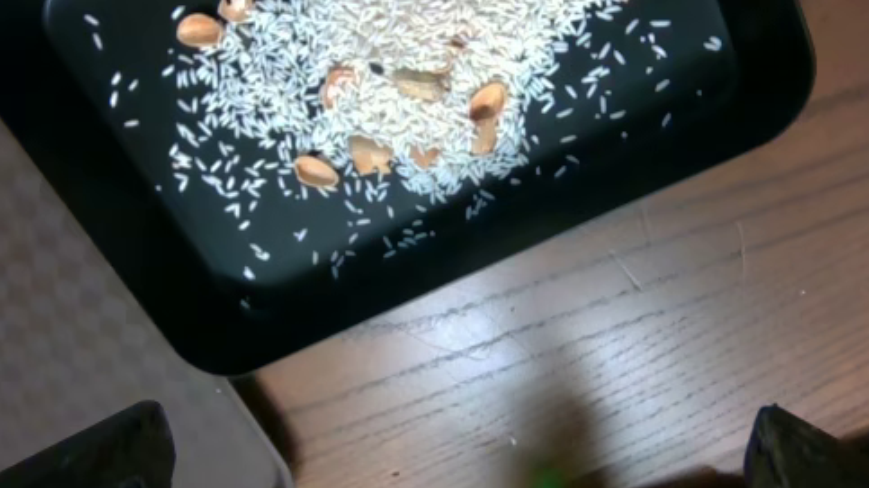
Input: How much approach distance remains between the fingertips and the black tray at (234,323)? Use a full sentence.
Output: For the fingertips to be even with the black tray at (234,323), the arm must advance 16.8 centimetres.
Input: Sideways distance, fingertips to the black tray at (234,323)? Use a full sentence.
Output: To be in line with the black tray at (234,323), the fingertips should slide 10.6 centimetres to the left.
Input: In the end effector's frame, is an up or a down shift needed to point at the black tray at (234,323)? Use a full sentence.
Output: In the end effector's frame, pointing straight at the black tray at (234,323) requires the gripper to move down.
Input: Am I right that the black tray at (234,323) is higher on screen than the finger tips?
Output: Yes.
